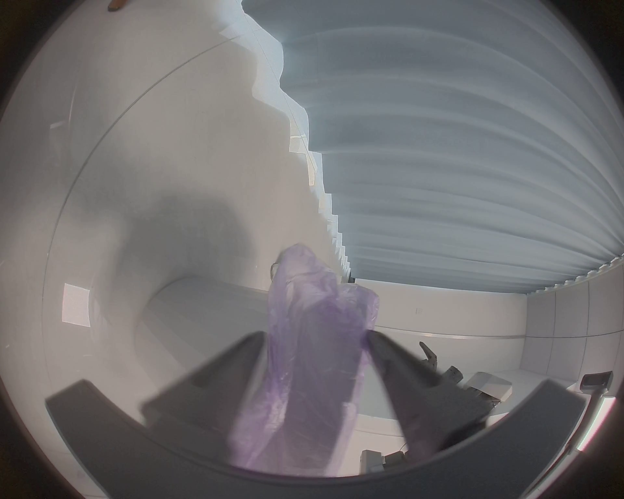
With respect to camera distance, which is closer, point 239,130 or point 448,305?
point 239,130

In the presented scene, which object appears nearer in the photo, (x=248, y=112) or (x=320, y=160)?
(x=248, y=112)

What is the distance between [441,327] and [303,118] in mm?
2426

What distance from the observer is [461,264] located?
96.5 centimetres

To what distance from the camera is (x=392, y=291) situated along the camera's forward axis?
6.403 feet

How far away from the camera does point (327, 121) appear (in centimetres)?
39.8

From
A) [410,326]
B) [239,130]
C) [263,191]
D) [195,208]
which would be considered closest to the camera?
[195,208]

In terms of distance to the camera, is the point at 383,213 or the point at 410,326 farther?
the point at 410,326

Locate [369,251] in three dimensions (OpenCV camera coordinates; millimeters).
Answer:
(403, 5, 1158)

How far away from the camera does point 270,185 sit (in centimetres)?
39.0

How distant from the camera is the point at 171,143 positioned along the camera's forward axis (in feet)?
0.503

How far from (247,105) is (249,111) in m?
0.012

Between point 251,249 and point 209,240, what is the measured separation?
11.3 centimetres

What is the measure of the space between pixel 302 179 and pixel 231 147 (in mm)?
326

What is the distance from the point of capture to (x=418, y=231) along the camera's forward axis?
0.809 meters

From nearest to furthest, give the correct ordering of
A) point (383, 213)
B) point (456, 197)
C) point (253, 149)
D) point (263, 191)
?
1. point (253, 149)
2. point (263, 191)
3. point (456, 197)
4. point (383, 213)

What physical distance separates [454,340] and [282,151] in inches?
100.80

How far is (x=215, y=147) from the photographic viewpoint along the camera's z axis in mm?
223

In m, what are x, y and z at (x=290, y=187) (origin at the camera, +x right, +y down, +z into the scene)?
(-0.066, -0.186, 0.482)

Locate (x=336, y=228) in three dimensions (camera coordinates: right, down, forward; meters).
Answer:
(0.148, -0.138, 1.044)

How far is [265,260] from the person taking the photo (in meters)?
0.408

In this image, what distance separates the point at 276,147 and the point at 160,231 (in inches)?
13.04

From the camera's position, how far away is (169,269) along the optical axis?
18.5 cm
